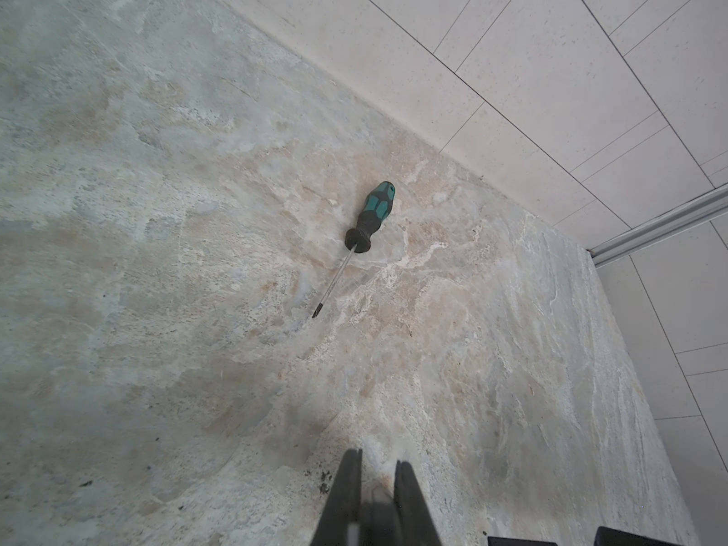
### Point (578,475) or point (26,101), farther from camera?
point (578,475)

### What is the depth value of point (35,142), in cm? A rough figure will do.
approx. 18 cm

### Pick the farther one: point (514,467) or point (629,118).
point (629,118)

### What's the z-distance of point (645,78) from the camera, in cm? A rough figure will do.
approx. 41 cm

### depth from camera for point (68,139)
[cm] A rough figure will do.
approx. 19 cm

